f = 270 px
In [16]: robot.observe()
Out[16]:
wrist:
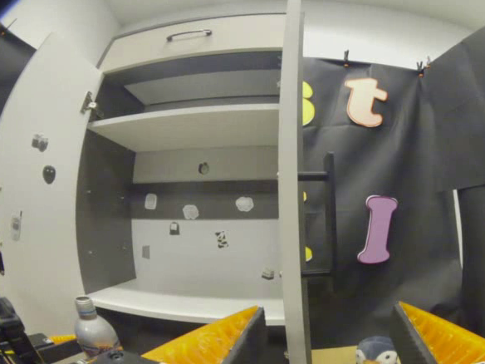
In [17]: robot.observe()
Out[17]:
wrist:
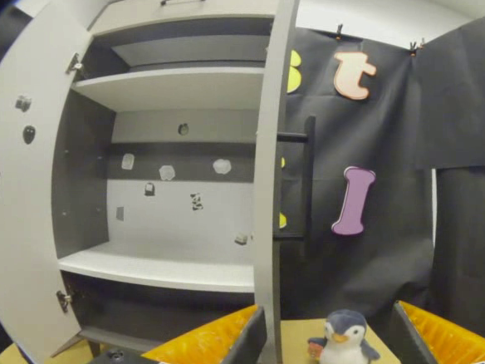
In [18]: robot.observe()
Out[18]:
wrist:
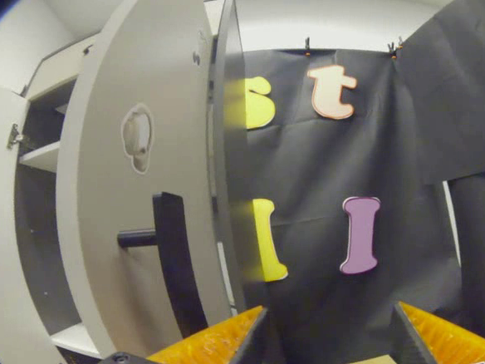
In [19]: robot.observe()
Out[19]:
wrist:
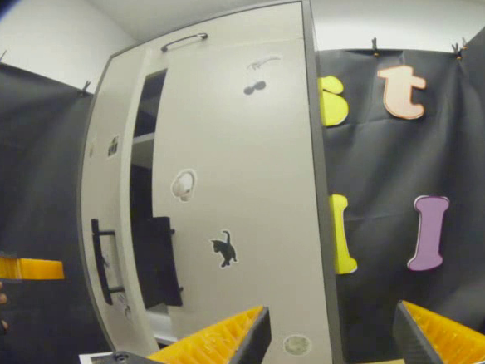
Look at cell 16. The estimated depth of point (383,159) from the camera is 1017 mm.
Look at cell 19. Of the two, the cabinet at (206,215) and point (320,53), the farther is point (320,53).
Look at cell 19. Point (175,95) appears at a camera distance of 517 mm.
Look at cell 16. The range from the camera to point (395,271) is 938 mm.
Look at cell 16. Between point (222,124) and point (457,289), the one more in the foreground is point (222,124).
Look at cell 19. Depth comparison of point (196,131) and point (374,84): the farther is point (374,84).
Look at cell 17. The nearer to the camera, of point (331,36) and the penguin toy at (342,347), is the penguin toy at (342,347).
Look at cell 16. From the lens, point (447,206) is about 905 mm away.
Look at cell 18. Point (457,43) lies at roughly 570 mm from the camera.
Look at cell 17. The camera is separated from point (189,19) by 518 mm.
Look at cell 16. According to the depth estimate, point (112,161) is 713 mm from the camera.
